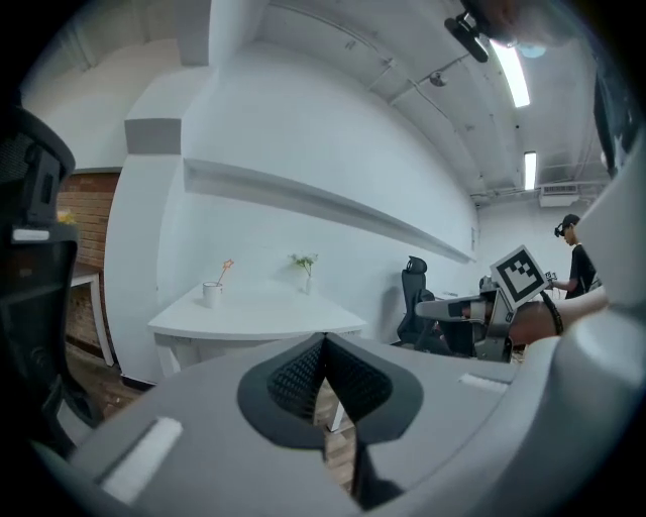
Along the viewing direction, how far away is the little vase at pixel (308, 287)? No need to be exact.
That's 1028 millimeters.
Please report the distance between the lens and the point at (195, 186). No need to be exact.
761 millimeters or so.
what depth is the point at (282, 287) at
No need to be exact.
1050 millimeters or so.
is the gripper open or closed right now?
looks closed, the tips meet
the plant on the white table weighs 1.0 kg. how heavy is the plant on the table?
the plant weighs 1.0 kg.
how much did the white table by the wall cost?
can't tell from the photo
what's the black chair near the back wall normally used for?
it's normally used for sitting on, like when working at a desk.
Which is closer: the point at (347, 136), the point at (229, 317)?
I'd say the point at (229, 317).
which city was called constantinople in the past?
istanbul
